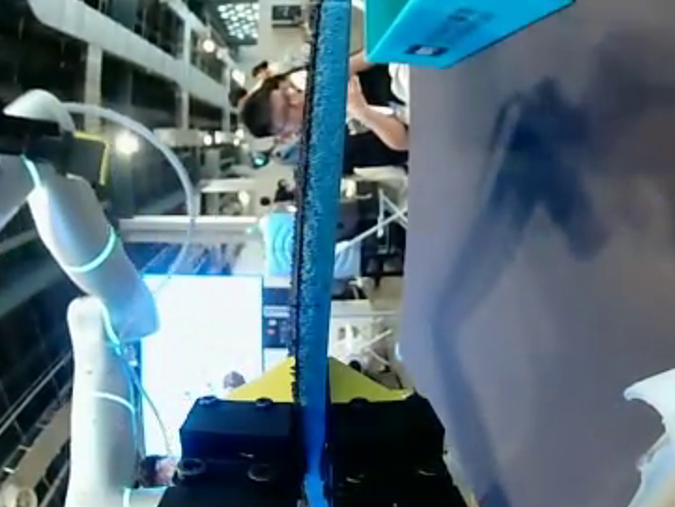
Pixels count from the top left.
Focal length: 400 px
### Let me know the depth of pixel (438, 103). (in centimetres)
65.9 cm.

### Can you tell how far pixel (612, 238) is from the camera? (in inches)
10.8 in.

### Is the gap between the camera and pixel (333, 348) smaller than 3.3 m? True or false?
False.

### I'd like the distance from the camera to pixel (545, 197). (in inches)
14.7 in.

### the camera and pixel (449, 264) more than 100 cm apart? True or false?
False.

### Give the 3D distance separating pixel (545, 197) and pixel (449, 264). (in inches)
11.8 in.

